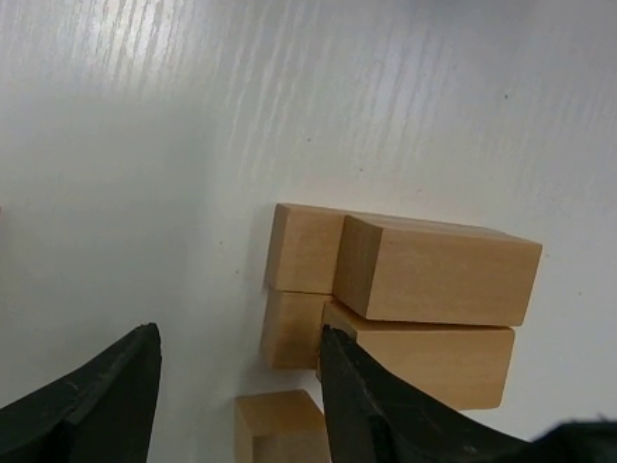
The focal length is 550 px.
Turn the picture upside down. Is the smaller tan block at (290,335) now to the right or left of the tan wood block at (403,269)? right
If someone accidentally deleted half the image and the tan wood block at (403,269) survived, which half went, left or right? left
